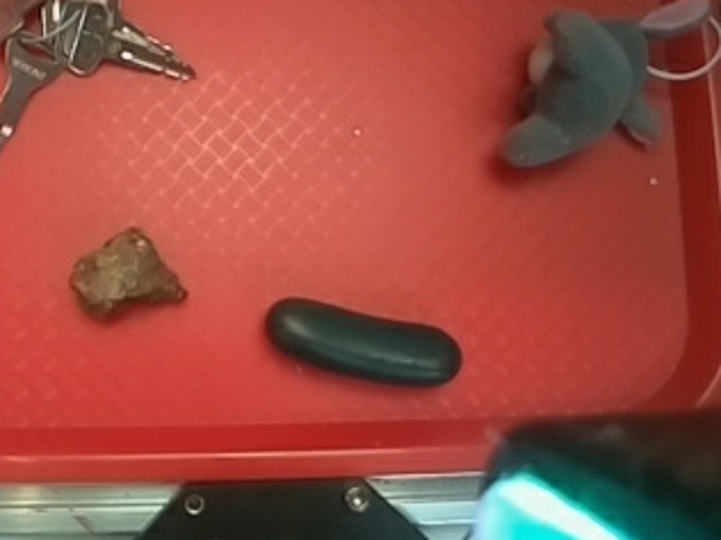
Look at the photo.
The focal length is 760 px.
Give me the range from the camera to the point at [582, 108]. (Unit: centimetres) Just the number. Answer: 28.4
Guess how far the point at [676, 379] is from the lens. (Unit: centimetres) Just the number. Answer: 32.3
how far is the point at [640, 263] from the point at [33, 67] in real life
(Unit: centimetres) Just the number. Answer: 25.7
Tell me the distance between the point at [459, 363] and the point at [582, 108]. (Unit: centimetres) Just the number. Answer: 10.2
